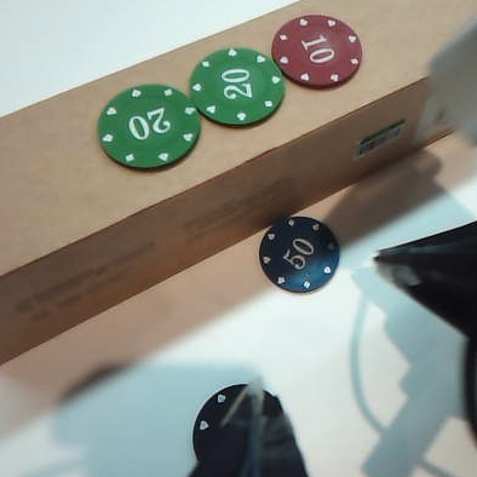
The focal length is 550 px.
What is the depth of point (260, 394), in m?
0.238
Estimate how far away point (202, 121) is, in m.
0.219
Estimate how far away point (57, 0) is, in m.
0.330
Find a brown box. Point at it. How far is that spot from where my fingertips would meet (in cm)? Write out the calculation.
Where the fingertips would meet: at (258, 419), depth ≈ 9.5 cm
Brown box: at (59, 222), depth ≈ 19.7 cm
Ahead = object depth - fingertip depth = 19.7 - 9.5 = 10.2 cm
Right of the fingertips ≈ -8.1 cm
Down from the fingertips ≈ -3.0 cm
Total distance = √(ahead² + right² + down²) = √(10.2² + (-8.1)² + (-3.0)²) = 13.4 cm
